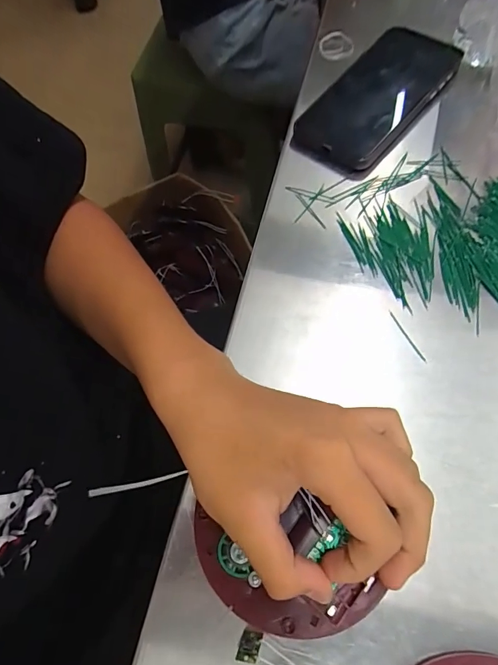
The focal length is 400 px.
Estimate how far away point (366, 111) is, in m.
0.348
